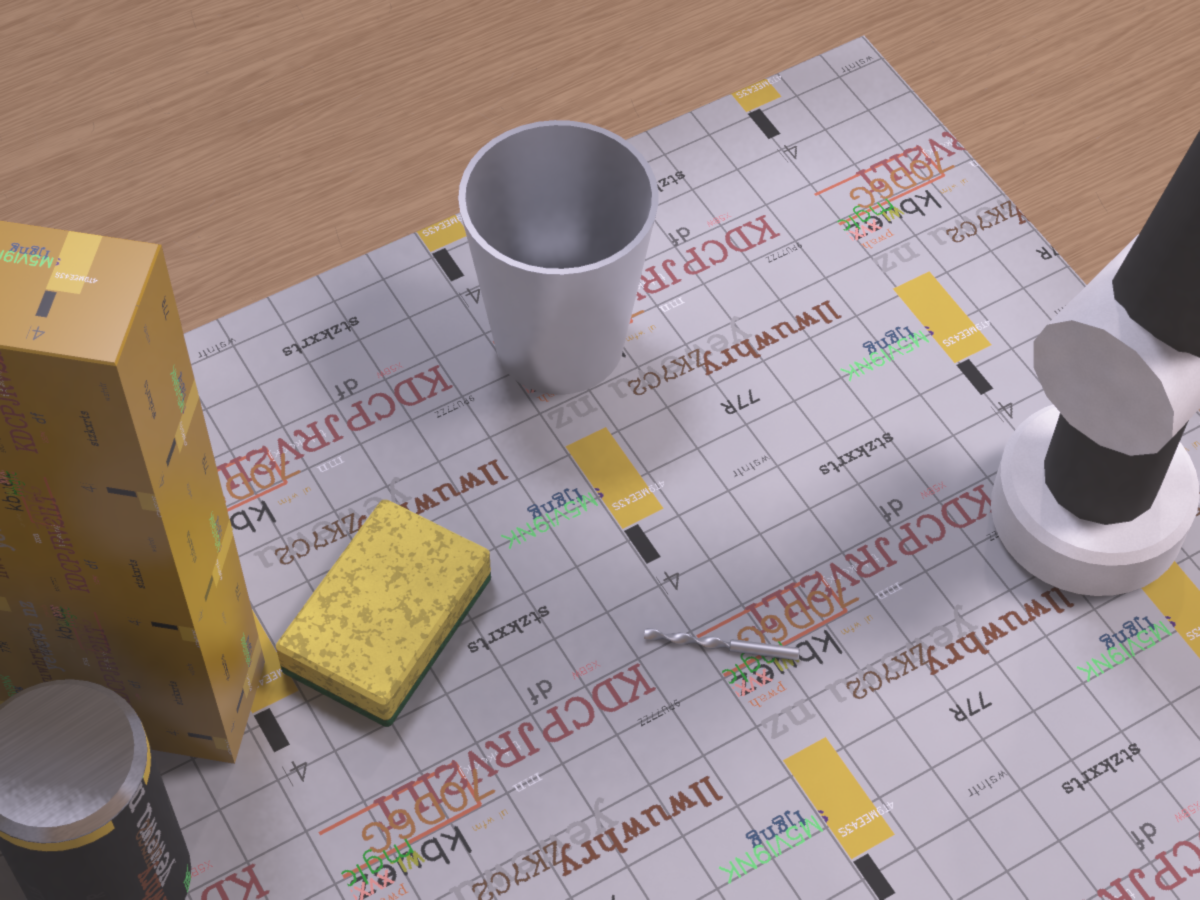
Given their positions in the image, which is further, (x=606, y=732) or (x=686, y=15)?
(x=686, y=15)

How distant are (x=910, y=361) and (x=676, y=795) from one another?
0.845 ft

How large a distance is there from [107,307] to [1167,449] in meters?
0.459

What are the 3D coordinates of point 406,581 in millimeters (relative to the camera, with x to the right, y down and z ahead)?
(-85, 58, 958)

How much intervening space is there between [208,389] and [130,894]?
282mm

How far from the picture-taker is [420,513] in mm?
1006

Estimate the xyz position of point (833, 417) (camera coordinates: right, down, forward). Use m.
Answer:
(0.111, -0.015, 1.038)

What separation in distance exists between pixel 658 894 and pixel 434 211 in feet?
3.736

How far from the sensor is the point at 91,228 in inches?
76.46

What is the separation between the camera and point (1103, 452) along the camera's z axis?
92.3 cm

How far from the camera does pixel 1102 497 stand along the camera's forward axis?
95.0cm

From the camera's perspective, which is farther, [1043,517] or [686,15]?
[686,15]

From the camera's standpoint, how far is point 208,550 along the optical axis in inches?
32.96

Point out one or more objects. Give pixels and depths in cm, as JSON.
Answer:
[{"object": "sponge", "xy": [384, 612], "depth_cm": 94.9}]

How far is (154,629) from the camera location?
2.760 ft

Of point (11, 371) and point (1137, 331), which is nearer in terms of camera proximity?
point (11, 371)

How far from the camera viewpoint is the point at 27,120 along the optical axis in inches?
79.20

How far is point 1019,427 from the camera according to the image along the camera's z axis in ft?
3.274
